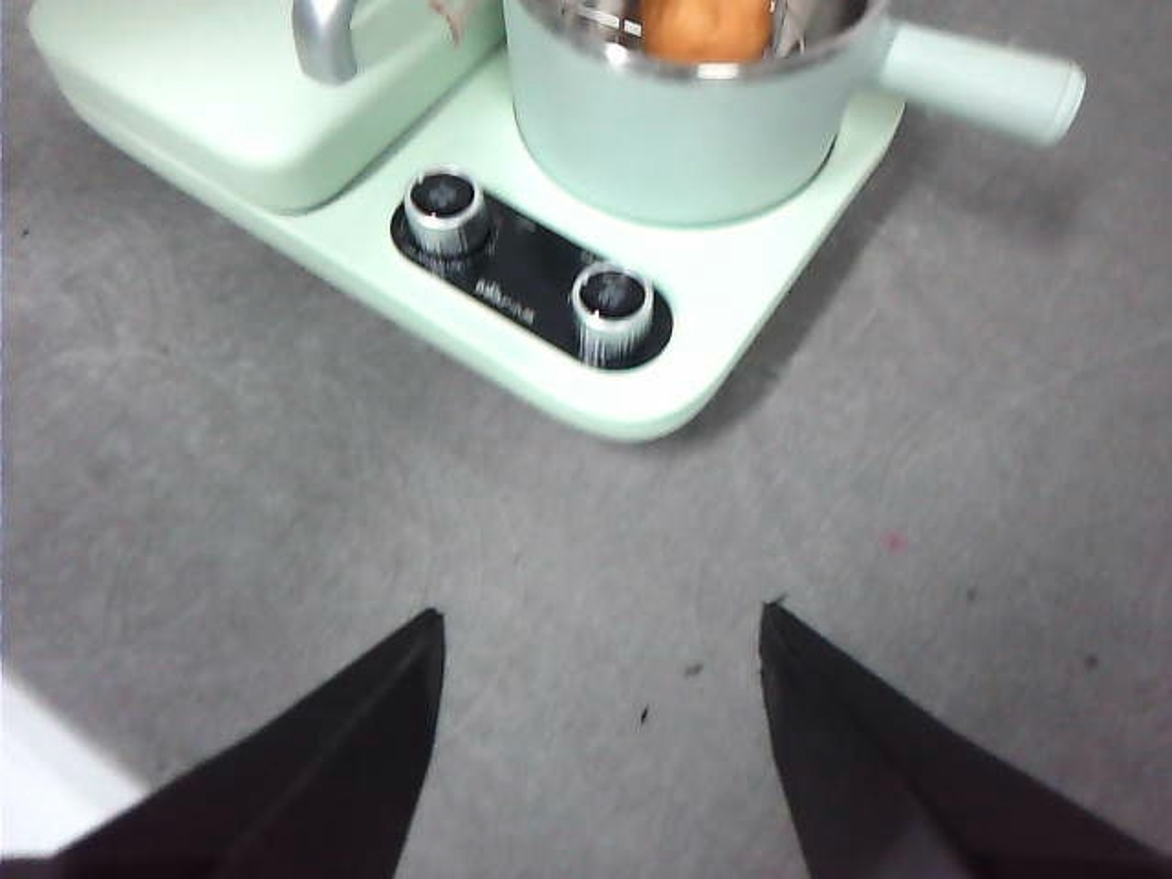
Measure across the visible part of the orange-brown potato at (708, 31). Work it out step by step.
Physical span: about 5.1 cm
Edge pixels: (643, 31), (770, 31)
Span in pixels = 770 - 643 = 127 px
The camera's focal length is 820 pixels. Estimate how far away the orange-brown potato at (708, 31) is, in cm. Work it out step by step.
Depth = focal length * physical span / span in pixels = 820 * 5.1 / 127 = 32.9 cm
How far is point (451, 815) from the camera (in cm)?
31.0
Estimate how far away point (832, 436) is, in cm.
38.3
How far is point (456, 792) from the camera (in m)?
0.314
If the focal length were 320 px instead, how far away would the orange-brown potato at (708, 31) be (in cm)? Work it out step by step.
Depth = focal length * physical span / span in pixels = 320 * 5.1 / 127 = 12.9 cm
